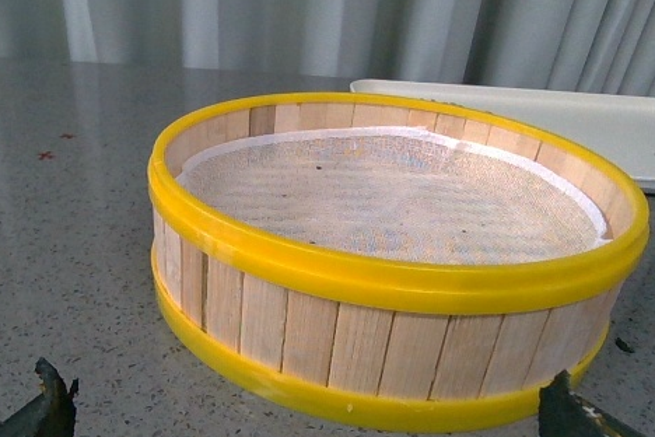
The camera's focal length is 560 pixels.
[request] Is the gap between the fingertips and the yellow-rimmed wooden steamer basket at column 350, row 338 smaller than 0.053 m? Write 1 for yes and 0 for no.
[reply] 0
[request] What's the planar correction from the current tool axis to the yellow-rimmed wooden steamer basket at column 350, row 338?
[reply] right 0.024 m / down 0.037 m
